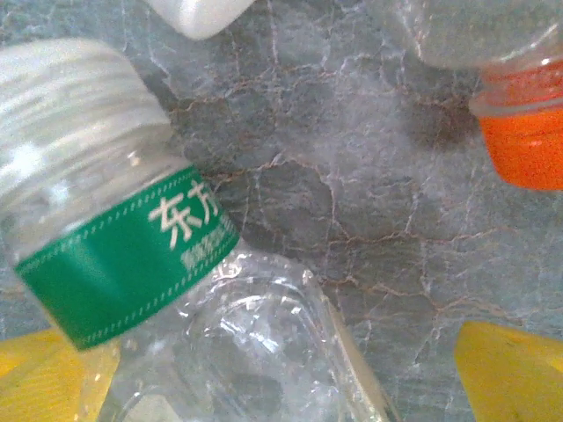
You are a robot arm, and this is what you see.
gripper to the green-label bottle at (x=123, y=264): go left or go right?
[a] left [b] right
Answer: a
